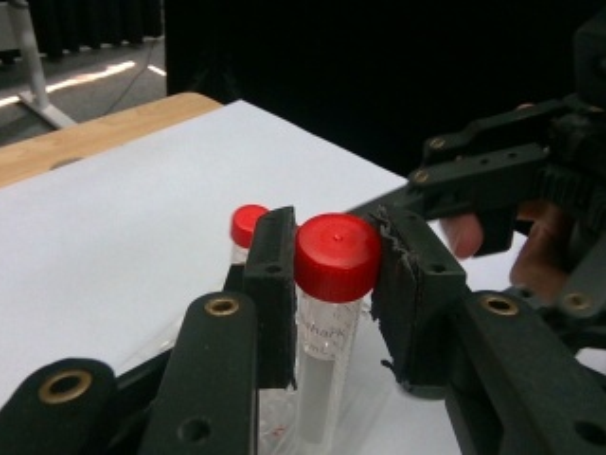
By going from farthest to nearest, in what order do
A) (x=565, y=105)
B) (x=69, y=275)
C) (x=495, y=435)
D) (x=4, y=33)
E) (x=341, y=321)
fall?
(x=4, y=33)
(x=69, y=275)
(x=565, y=105)
(x=341, y=321)
(x=495, y=435)

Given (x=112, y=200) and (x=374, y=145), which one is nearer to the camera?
(x=112, y=200)

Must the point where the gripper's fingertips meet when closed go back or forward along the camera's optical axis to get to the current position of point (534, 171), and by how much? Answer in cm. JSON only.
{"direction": "forward", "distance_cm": 4.3}

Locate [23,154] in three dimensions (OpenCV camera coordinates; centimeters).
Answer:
(-30.2, -7.9, 43.7)

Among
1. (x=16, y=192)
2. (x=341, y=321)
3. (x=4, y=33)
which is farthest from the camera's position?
(x=4, y=33)

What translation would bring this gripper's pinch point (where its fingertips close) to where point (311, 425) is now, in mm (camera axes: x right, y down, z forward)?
(-5, 57, 20)

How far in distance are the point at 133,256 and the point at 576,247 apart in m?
0.30

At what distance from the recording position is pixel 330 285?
88 millimetres

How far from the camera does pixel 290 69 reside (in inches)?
50.14

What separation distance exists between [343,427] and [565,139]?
0.20m

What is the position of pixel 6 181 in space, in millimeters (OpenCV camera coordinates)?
(-295, -46, 402)

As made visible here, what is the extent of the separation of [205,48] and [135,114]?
1.00m

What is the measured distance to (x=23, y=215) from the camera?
0.34 meters

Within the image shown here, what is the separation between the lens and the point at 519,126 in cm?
16.8

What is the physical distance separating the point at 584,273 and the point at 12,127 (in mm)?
1838

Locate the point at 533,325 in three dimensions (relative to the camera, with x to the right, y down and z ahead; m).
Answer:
(0.035, 0.015, 0.063)

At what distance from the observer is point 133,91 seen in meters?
1.88

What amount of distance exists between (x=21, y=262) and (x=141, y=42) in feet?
7.96

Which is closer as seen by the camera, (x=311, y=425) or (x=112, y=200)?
(x=311, y=425)

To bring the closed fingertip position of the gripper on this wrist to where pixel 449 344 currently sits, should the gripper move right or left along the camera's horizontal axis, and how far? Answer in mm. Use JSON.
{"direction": "right", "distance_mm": 18}

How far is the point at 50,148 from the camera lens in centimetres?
45.4

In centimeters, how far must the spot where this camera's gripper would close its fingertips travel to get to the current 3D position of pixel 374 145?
107.7

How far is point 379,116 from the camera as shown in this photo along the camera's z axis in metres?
1.10

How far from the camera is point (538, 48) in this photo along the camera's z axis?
2.578 ft

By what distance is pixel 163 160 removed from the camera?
1.445ft

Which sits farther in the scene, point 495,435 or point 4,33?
point 4,33

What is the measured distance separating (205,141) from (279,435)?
0.38 metres
